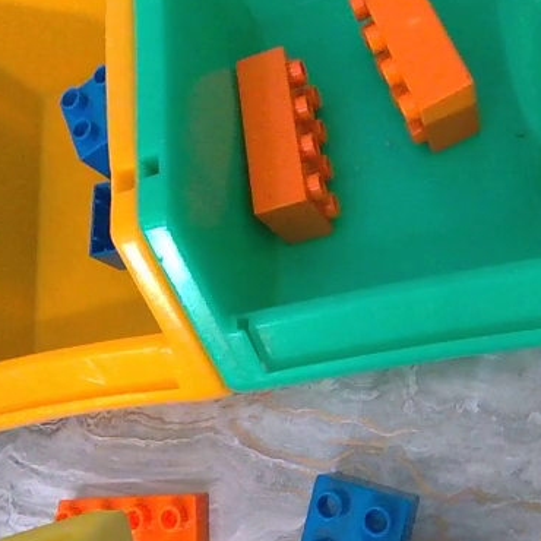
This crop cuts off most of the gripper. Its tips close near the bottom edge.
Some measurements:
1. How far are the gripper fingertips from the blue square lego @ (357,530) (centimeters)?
9.1 cm
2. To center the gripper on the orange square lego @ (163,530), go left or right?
Left
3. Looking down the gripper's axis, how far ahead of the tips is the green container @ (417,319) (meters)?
0.080 m
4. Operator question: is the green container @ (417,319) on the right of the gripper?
Yes
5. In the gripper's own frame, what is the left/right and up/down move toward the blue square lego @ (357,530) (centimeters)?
Right: 0.7 cm, down: 6.4 cm
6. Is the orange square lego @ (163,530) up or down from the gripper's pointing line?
Down
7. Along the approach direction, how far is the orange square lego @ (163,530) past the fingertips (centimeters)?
8.4 cm
